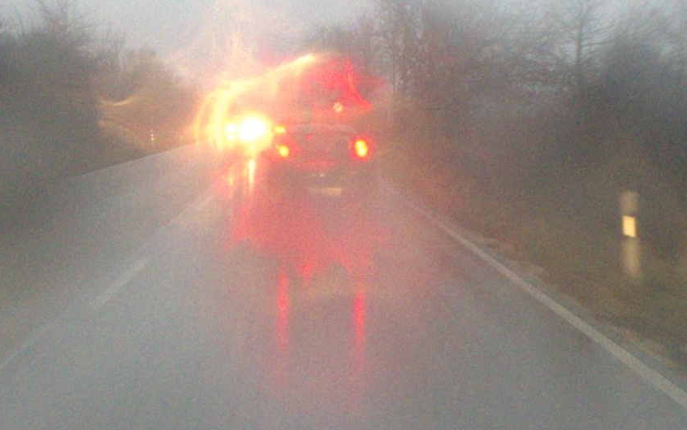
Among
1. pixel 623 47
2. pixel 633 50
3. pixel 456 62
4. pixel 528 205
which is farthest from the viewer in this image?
pixel 456 62

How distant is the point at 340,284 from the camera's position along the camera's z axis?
1879cm

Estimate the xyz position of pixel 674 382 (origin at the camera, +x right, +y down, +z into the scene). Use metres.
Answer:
(1.97, 0.94, 7.92)

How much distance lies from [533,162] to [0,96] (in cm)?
2294

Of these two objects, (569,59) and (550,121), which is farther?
(569,59)

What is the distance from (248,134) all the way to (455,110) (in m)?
8.03

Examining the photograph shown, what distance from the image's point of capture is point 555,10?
3342cm

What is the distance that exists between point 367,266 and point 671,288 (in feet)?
24.3

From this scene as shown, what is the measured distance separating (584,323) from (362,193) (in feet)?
28.5

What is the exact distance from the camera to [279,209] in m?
18.7

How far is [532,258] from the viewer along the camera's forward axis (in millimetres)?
14598

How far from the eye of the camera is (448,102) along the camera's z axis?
47.6 meters

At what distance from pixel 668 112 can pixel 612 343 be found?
1202cm

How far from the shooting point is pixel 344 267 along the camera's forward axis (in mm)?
18675

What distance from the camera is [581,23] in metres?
33.8

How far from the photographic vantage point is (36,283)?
12.6 meters

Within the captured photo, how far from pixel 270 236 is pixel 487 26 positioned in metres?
25.9

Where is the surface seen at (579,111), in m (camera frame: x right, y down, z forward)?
(4.97, -2.08, 27.57)

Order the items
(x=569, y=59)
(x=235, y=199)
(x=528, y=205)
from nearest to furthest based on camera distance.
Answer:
(x=235, y=199) < (x=528, y=205) < (x=569, y=59)

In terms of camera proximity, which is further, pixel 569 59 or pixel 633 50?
pixel 569 59

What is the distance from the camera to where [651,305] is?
10682mm

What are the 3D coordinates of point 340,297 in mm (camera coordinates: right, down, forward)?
(-45, 1107, 18716)

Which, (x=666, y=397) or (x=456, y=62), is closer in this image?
(x=666, y=397)
